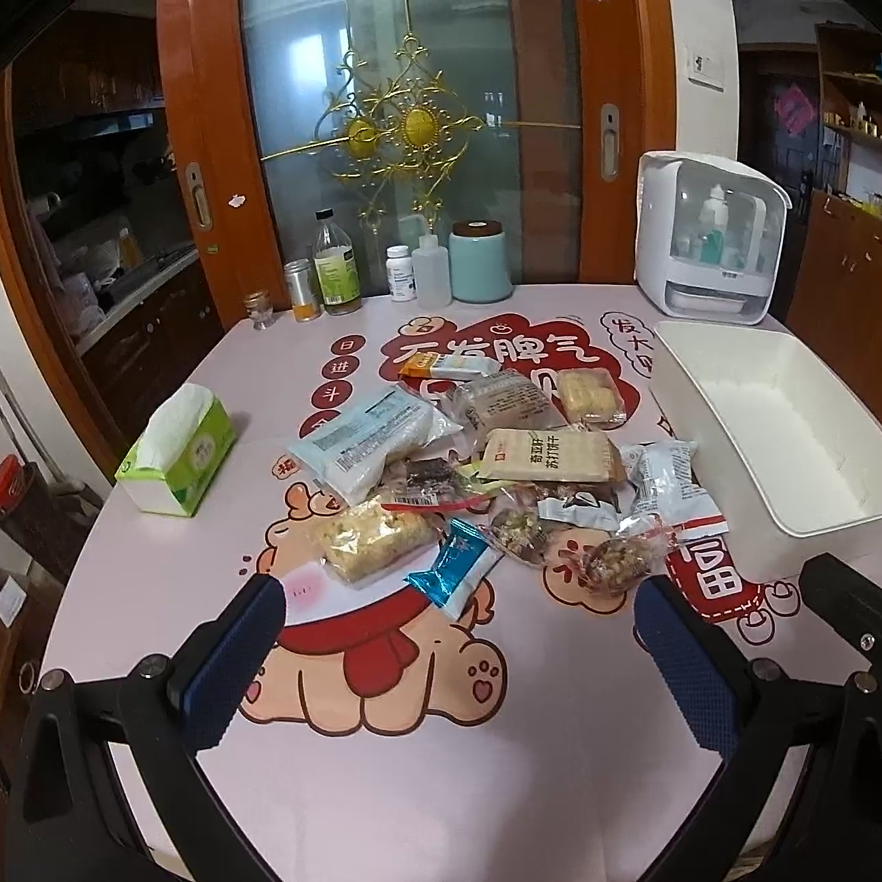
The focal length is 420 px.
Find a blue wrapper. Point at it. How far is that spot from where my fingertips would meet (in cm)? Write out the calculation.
Where the fingertips would meet: pixel (454, 568), depth ~ 13.1 cm
Blue wrapper: pixel (455, 565), depth ~ 31.0 cm
Ahead = object depth - fingertip depth = 31.0 - 13.1 = 17.9 cm
Right of the fingertips ~ 0.1 cm
Down from the fingertips ~ 4.5 cm
Distance = sqrt(ahead**2 + right**2 + down**2) = sqrt(17.9**2 + 0.1**2 + 4.5**2) = 18.5 cm
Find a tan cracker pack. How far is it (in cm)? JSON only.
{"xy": [550, 455], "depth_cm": 37.0}
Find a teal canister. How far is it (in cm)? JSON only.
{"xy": [480, 262], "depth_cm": 64.8}
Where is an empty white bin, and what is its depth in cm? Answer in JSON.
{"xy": [777, 435], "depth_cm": 41.1}
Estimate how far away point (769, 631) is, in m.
0.251
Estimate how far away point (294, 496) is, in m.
0.402
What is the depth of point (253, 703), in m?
0.250
